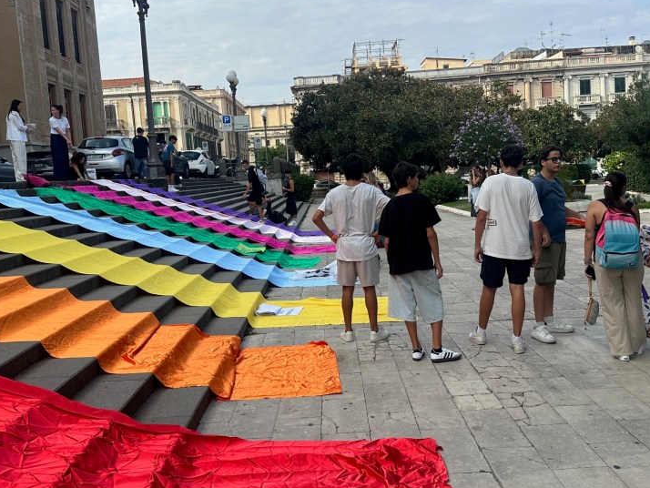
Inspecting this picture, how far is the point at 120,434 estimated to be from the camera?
3.86m

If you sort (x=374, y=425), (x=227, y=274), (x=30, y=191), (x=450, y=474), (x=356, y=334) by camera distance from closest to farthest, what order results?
(x=450, y=474)
(x=374, y=425)
(x=356, y=334)
(x=227, y=274)
(x=30, y=191)

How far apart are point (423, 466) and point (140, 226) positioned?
29.1 ft

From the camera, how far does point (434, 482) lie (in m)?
3.45

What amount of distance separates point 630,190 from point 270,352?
22.8 metres

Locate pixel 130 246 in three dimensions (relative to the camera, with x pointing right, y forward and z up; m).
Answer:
(-2.88, 9.52, -0.03)

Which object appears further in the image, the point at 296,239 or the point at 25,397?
the point at 296,239

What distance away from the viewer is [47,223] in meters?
9.29

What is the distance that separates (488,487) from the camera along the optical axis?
345 cm

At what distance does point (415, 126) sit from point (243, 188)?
12734 mm

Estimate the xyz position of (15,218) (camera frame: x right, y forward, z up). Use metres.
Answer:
(-4.28, 8.89, 0.35)

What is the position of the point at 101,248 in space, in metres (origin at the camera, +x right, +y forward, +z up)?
(-3.00, 8.63, -0.05)

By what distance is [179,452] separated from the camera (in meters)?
3.77

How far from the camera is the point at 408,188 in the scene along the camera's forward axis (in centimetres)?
575

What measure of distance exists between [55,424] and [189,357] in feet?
6.73

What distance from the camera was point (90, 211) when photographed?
36.2ft

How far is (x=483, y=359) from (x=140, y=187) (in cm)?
1213

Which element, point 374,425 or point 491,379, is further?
point 491,379

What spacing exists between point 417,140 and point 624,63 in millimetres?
39567

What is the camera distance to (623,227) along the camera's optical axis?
531 cm

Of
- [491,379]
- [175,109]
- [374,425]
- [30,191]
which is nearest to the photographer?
[374,425]

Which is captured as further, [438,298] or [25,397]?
[438,298]

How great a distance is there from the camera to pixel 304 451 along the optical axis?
3.82 m
